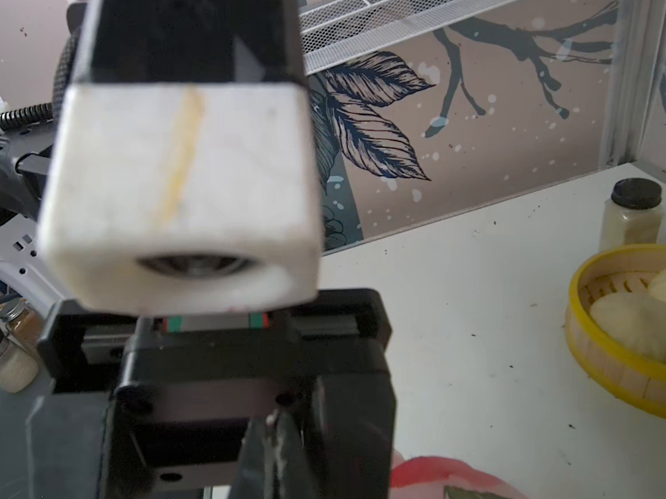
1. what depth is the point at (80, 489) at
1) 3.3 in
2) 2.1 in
1)
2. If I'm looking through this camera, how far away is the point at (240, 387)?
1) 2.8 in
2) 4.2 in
2)
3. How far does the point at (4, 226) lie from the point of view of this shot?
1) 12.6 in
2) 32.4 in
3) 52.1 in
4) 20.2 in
1)
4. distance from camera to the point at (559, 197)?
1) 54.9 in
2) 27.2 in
2)
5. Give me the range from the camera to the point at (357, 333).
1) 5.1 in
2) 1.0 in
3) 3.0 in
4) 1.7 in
1)
